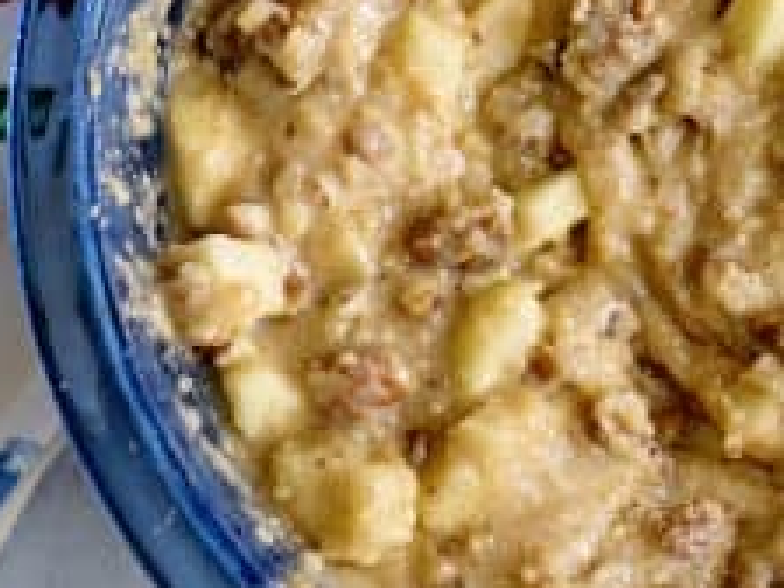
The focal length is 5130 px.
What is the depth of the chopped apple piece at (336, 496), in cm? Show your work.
Endpoints: (270, 498), (418, 498)
Real size ≈ 2.4 cm
Size in the image = 418 - 270 = 148 px
Depth = focal length * real size / size in the image = 5130 * 2.4 / 148 = 83.2 cm
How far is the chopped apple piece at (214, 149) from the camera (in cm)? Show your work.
Endpoints: (194, 70), (206, 230)
Real size ≈ 2.6 cm
Size in the image = sqrt((206 - 194)^2 + (230 - 70)^2) = 160 px
Depth = focal length * real size / size in the image = 5130 * 2.6 / 160 = 83.4 cm
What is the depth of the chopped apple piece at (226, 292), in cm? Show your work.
Endpoints: (165, 290), (286, 290)
Real size ≈ 1.9 cm
Size in the image = 286 - 165 = 121 px
Depth = focal length * real size / size in the image = 5130 * 1.9 / 121 = 80.6 cm
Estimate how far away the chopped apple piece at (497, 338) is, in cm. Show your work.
Endpoints: (522, 277), (468, 402)
Real size ≈ 2.2 cm
Size in the image = sqrt((522 - 468)^2 + (402 - 277)^2) = 136 px
Depth = focal length * real size / size in the image = 5130 * 2.2 / 136 = 83.0 cm
